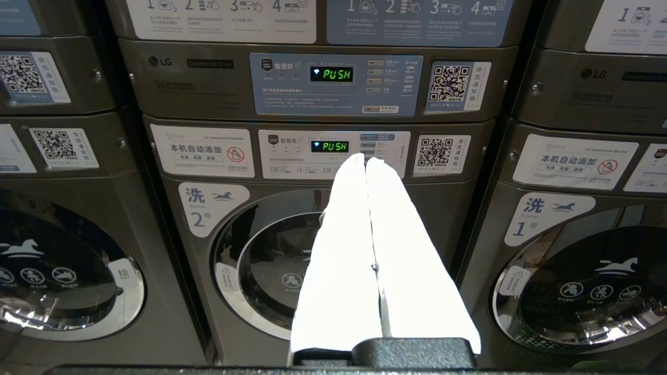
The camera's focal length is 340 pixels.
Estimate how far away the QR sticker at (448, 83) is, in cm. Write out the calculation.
True size ~ 6.4 cm
Endpoints: (430, 82), (466, 84)
Apparent size = sqrt((466 - 430)**2 + (84 - 82)**2) = 36 px
Depth = focal length * true size / apparent size = 340 * 6.4 / 36 = 60.4 cm
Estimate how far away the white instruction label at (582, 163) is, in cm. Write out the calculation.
True size ~ 19.5 cm
Endpoints: (519, 158), (626, 167)
Apparent size = sqrt((626 - 519)**2 + (167 - 158)**2) = 107 px
Depth = focal length * true size / apparent size = 340 * 19.5 / 107 = 62.0 cm
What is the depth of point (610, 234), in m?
0.752
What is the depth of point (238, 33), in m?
0.527
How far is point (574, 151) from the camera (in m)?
0.636
